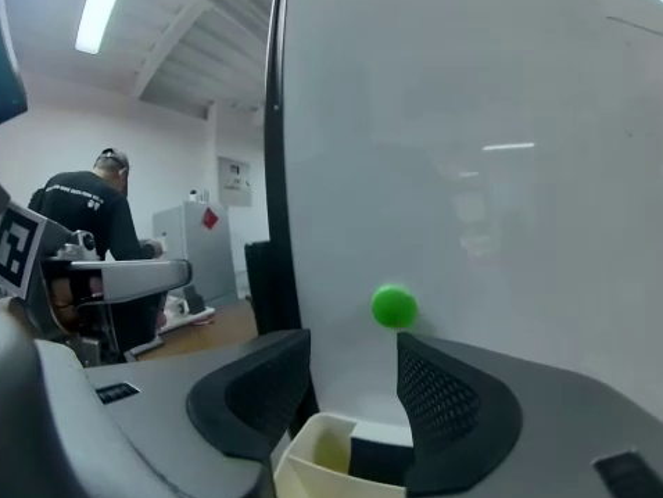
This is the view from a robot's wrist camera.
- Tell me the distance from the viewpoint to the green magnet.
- approx. 13.1 centimetres
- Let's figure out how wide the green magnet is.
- approx. 2.9 centimetres
